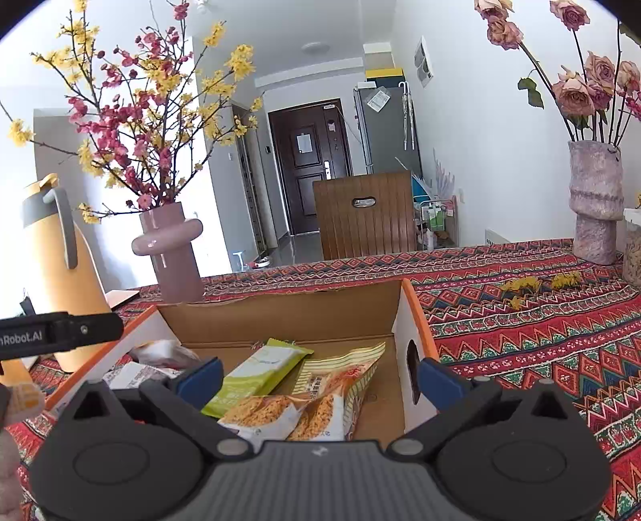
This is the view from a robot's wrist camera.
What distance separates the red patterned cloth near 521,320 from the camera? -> about 0.31 metres
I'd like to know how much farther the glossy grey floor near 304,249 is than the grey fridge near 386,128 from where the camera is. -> about 1.28 metres
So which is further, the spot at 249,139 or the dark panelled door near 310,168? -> the dark panelled door near 310,168
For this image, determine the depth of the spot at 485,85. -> about 0.93 metres
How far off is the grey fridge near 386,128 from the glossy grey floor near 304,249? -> about 1.90 metres
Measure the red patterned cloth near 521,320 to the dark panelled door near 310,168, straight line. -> about 4.65 metres
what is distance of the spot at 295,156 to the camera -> about 4.41 metres
